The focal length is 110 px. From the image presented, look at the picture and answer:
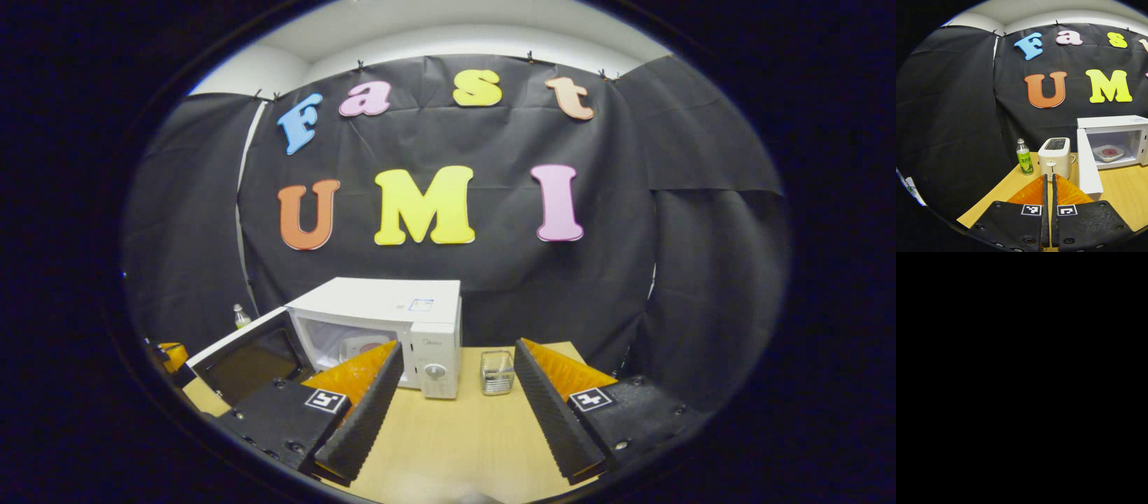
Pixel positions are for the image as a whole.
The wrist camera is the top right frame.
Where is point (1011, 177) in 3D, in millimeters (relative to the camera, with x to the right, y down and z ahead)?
(-69, 283, 501)

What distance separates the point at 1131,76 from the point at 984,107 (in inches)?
44.72

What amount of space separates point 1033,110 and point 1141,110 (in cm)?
83.9

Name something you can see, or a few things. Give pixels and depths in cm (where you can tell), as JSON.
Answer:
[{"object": "wooden table", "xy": [1146, 196]}, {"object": "pale plate", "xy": [1099, 155], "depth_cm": 43.4}]

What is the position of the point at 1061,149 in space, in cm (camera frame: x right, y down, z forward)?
(15.1, 10.6, 41.4)

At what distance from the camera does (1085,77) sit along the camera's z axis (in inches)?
24.60

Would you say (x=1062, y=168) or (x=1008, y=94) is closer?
(x=1062, y=168)

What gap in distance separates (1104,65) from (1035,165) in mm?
916

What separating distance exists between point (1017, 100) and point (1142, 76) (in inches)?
40.92

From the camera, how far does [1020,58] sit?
0.742m

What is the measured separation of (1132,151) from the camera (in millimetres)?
331

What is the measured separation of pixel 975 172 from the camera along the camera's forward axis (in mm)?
711

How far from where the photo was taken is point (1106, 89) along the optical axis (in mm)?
583

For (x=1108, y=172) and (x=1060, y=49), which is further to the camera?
(x=1060, y=49)

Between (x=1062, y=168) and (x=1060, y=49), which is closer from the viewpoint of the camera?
(x=1062, y=168)

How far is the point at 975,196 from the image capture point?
66.9cm

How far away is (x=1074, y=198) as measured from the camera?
0.074 meters

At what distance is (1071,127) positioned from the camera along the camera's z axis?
710 mm
